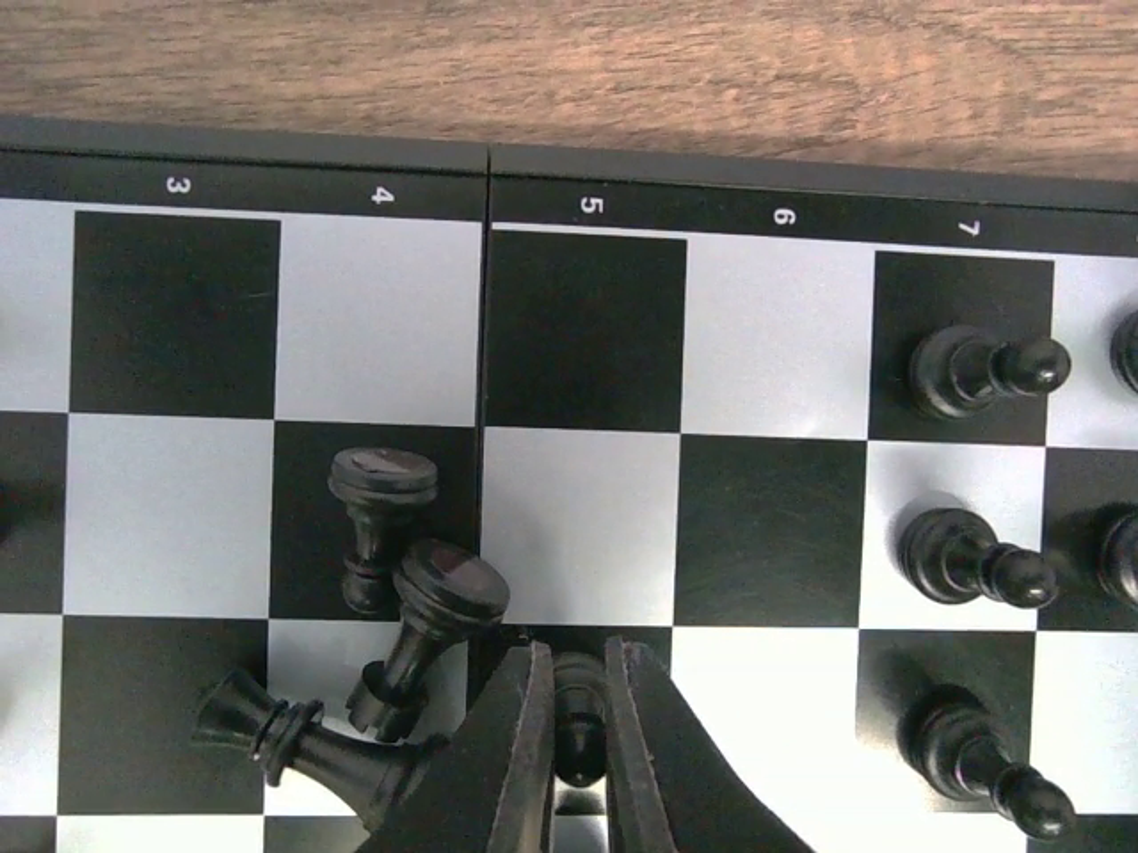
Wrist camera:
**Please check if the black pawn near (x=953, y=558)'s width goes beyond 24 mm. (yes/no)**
No

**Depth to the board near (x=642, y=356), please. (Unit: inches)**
Roughly 4.5 in from the viewpoint.

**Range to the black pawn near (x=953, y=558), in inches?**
About 4.2 in from the camera.

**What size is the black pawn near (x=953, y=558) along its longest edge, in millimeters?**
My estimate is 23 mm.

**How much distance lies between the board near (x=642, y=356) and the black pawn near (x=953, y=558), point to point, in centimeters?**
Around 5.8 cm.

